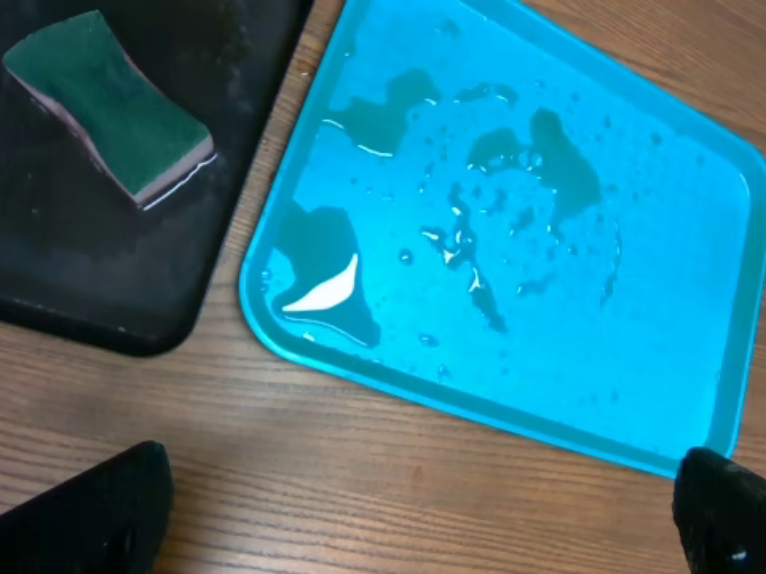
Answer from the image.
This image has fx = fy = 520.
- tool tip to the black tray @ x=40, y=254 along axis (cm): 18.6
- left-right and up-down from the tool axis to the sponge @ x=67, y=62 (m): 0.184 left, then 0.060 up
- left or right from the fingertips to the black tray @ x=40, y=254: left
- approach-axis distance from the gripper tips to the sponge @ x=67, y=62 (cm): 21.8
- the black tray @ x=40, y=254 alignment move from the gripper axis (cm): 20.6 left, then 3.3 down
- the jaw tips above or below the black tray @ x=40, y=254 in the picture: below
